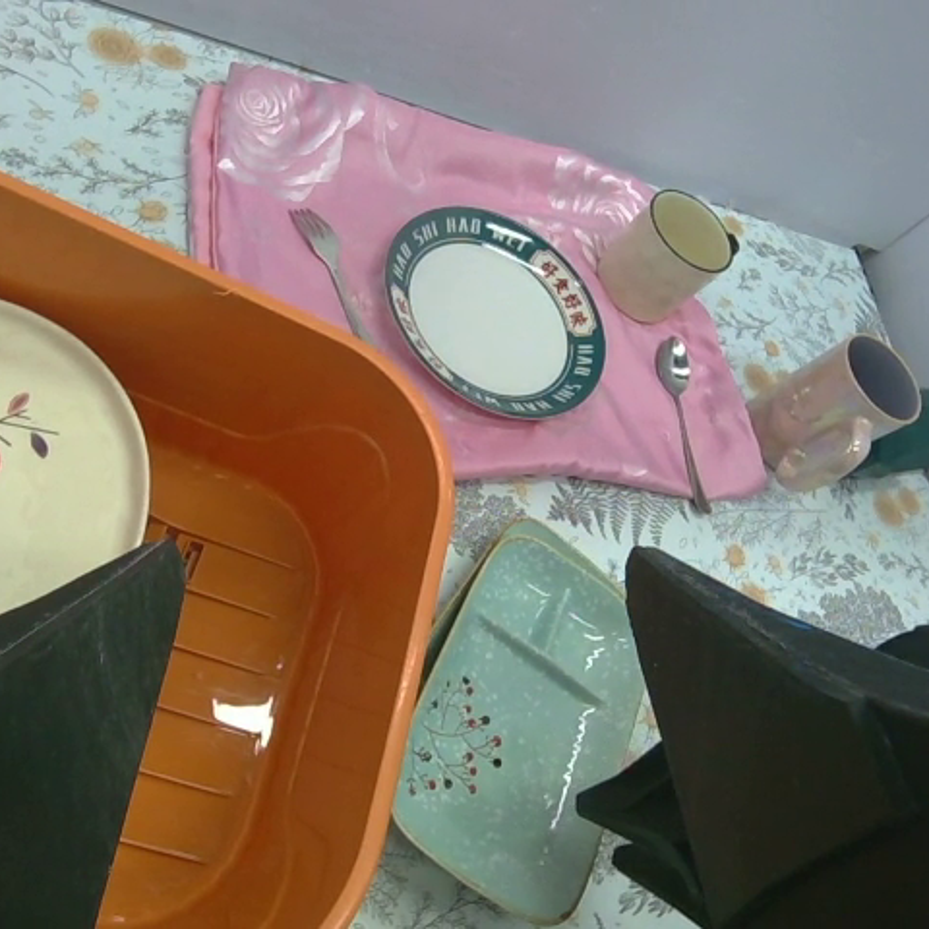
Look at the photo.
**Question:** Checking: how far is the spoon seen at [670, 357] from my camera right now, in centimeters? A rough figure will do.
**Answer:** approximately 68 centimeters

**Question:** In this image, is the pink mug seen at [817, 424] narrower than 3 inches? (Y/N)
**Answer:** N

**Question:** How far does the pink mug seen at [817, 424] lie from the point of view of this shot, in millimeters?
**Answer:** approximately 638 millimeters

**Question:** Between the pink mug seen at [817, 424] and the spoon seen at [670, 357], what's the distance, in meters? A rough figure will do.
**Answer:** approximately 0.13 meters

